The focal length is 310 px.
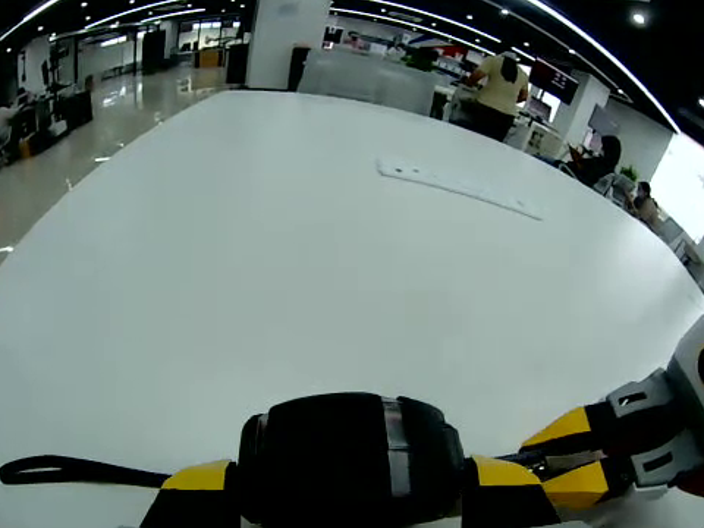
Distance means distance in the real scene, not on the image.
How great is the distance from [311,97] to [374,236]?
0.683 m

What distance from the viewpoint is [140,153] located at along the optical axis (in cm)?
38.7

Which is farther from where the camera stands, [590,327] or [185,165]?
[185,165]

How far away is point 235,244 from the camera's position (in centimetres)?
25.5

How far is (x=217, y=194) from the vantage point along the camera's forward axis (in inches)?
12.35

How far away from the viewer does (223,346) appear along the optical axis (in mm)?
179

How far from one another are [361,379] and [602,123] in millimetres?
4947

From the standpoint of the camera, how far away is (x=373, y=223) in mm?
316

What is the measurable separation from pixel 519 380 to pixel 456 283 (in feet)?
0.342

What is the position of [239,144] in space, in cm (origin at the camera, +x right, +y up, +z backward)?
(-17.2, 18.9, -43.4)

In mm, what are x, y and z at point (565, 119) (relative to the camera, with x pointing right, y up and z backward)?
(3654, 2740, -4108)

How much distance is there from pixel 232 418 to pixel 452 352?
0.505 feet

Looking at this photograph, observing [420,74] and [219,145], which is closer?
[219,145]

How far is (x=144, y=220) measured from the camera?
26.3cm

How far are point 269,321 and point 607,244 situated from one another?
0.672m

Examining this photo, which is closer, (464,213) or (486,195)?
(464,213)

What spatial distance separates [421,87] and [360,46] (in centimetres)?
494.3

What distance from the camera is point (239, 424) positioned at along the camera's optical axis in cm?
14.4

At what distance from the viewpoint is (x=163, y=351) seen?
6.55 inches

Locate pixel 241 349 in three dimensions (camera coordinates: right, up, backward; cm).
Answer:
(-7.0, -5.2, -18.0)

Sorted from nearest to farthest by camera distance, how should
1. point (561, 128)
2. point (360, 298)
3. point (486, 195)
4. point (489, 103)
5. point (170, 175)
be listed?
point (360, 298), point (170, 175), point (486, 195), point (489, 103), point (561, 128)

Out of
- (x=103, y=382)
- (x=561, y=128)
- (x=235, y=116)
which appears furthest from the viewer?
(x=561, y=128)

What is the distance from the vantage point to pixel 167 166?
35.6 centimetres
